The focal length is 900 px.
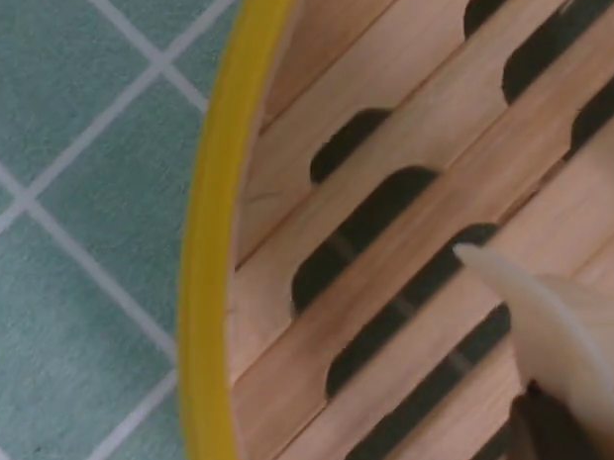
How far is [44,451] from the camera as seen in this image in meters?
0.189

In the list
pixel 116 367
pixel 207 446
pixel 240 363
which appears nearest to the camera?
pixel 207 446

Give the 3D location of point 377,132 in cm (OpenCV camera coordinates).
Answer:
(1.3, -1.9, 17.1)

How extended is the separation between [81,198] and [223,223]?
0.216 feet

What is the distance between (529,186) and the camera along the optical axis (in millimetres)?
172

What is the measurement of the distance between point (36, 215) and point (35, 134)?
18mm

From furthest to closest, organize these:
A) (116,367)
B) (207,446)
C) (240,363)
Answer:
(116,367)
(240,363)
(207,446)

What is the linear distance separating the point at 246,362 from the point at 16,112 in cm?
8.1

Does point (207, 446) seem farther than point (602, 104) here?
No

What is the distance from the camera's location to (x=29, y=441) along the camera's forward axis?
0.621ft

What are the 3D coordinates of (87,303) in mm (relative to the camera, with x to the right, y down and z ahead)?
(-48, 16, 193)

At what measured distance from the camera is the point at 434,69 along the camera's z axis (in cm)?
17.2

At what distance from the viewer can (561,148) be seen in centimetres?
17.3

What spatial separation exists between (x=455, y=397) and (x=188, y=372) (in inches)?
2.16

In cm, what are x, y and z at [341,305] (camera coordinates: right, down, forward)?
(0.6, 1.4, 16.8)

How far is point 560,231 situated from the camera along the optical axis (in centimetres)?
17.1

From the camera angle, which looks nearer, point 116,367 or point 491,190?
point 491,190

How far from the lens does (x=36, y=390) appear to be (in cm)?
19.1

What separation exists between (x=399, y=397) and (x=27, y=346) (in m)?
0.082

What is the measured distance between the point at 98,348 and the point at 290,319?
1.96 inches

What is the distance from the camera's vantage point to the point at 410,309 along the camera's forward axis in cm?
16.9

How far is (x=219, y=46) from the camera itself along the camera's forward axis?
0.201 m

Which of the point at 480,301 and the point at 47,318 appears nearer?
the point at 480,301
